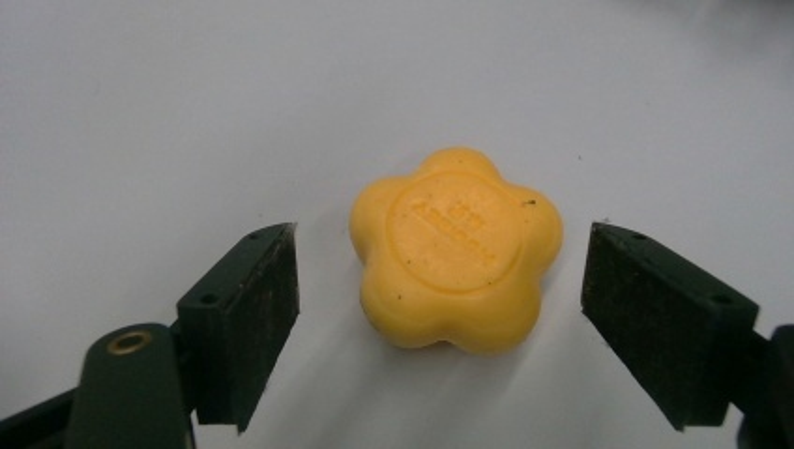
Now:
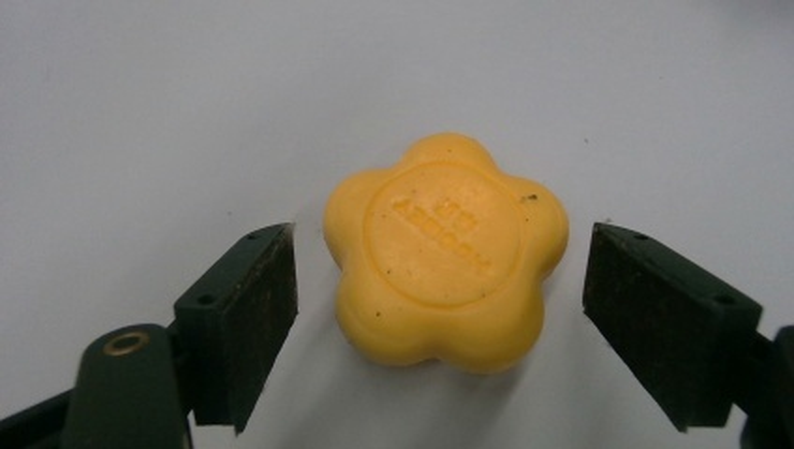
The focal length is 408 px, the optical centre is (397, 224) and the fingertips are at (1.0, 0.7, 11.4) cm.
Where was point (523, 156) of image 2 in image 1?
[524, 169]
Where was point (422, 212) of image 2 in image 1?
[437, 213]
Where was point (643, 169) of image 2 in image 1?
[632, 182]
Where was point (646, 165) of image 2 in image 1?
[635, 179]
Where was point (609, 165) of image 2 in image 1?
[601, 178]
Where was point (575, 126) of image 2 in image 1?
[571, 143]
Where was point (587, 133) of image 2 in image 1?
[581, 151]
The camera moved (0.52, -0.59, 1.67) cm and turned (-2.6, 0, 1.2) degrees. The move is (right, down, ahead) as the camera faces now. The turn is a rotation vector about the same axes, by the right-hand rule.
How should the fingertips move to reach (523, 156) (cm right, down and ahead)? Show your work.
Match in image 1: (524, 169)
Lens distortion: small
Corrected for the turn = (524, 169) rotated by (2.6, 0, -1.2) degrees = (524, 147)
Disparity in y = 147 - 156 = -9 px, too small to triangulate
Depth ≈ 14.6 cm
Right of the camera = (x - centre x) * depth / focal length = (523 - 397) * 14.6 / 408 = 4.5 cm
Down from the camera = (y - centre y) * depth / focal length = (156 - 224) * 14.6 / 408 = -2.4 cm
Offset = (right, down, depth) - fingertips = (4.5, -2.4, 14.6) - (1.0, 0.7, 11.4) = (3.5, -3.1, 3.2) cm
Between the fingers? no
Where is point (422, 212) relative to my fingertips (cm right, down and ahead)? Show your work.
Match in image 1: (437, 213)
Lens distortion: small
Corrected for the turn = (437, 213) rotated by (2.6, 0, -1.2) degrees = (437, 194)
Disparity in y = 194 - 212 = -18 px
Pixels from centre = 194 - 224 = -30 px
Depth = (focal length * move down - pixels from centre * move ahead) / disparity = (408 * (-0.59) - (-30) * 1.67) / (-18) = (-240.72 - (-50.1)) / (-18) = -190.62 / (-18) = 10.6 cm
Right of the camera = (x - centre x) * depth / focal length = (422 - 397) * 10.6 / 408 = 0.6 cm
Down from the camera = (y - centre y) * depth / focal length = (212 - 224) * 10.6 / 408 = -0.3 cm
Offset = (right, down, depth) - fingertips = (0.6, -0.3, 10.6) - (1.0, 0.7, 11.4) = (-0.4, -1.0, -0.8) cm
Between the fingers? maybe
